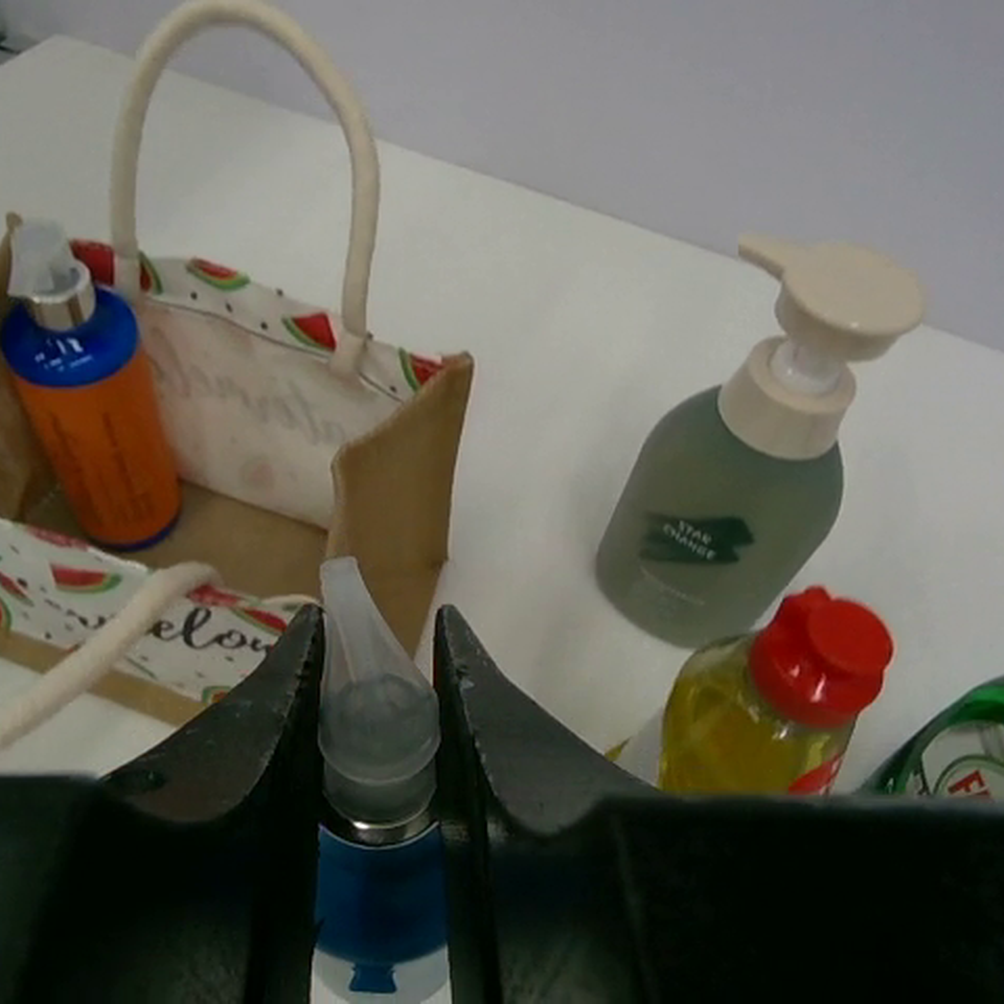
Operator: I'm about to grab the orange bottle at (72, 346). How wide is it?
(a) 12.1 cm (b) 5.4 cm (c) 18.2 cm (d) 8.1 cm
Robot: b
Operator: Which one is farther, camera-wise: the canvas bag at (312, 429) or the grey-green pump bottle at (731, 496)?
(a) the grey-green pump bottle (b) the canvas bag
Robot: b
